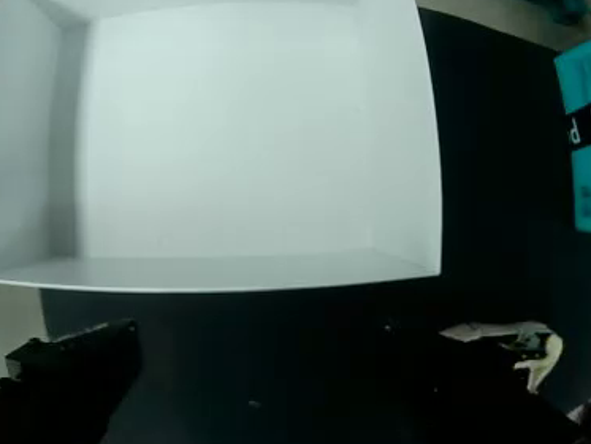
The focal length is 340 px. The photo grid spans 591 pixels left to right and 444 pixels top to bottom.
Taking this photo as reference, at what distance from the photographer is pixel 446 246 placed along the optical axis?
37.1cm

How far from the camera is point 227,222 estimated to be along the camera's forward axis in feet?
1.113

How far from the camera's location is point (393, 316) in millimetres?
367

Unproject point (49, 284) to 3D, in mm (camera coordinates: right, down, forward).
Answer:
(-175, 48, 191)

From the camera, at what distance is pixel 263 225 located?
1.128 ft

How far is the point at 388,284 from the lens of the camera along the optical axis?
36.4 cm

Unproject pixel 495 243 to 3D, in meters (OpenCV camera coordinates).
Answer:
(0.262, 0.030, 0.382)

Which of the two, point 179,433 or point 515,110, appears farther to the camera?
point 515,110

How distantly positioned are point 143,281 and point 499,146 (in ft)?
1.429

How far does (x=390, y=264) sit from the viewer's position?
26.7cm

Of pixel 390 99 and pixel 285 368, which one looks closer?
pixel 390 99

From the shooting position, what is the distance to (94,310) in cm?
32.4

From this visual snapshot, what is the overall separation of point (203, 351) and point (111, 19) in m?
0.409

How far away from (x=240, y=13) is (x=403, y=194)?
0.267m

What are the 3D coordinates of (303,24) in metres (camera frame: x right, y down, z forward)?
(0.014, -0.224, 0.336)

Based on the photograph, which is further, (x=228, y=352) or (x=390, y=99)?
(x=228, y=352)

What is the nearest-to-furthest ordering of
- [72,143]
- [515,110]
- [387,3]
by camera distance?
[387,3] → [72,143] → [515,110]

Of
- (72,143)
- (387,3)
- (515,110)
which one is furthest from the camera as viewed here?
(515,110)

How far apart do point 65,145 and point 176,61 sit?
0.161 m

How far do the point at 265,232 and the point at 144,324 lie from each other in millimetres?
169

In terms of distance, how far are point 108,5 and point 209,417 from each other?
0.505 metres

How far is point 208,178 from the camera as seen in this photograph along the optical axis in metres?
0.334

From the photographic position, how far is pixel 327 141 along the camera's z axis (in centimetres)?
34.7
